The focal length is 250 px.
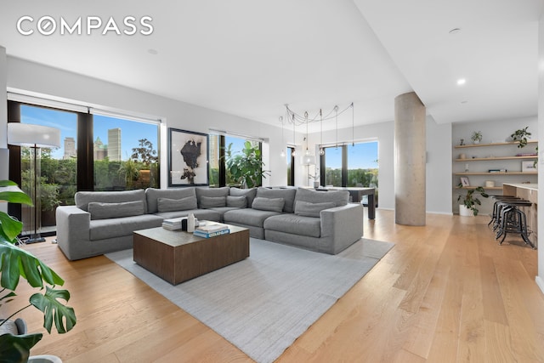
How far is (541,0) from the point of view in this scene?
85.0 inches

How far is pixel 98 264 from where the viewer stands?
9.48ft

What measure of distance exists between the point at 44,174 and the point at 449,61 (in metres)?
6.28

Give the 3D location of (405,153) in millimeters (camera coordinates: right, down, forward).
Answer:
(2788, -584, 5180)

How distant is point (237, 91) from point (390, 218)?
463 cm

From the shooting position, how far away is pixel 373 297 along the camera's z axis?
6.95 ft

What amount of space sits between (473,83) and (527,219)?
2.46 m

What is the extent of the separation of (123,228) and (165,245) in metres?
1.35

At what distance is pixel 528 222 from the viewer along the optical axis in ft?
13.5

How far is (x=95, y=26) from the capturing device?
2801 mm

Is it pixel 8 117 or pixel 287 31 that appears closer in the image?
pixel 287 31

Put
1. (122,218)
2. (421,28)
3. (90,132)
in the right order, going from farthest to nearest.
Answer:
(90,132)
(122,218)
(421,28)

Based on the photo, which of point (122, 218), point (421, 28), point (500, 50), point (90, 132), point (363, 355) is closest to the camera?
point (363, 355)

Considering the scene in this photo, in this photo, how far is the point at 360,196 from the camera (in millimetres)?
5449

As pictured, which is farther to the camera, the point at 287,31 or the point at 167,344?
the point at 287,31

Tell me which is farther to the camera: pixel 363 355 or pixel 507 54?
pixel 507 54

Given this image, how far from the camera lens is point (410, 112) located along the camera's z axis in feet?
16.6

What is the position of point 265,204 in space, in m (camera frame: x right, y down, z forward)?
(-0.12, 0.41, 4.49)

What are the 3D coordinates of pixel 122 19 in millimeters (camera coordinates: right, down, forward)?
(-1627, -1771, 2713)

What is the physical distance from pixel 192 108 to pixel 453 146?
696cm

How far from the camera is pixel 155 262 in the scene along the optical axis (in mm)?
2543

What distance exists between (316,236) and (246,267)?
41.7 inches

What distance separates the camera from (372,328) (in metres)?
1.70
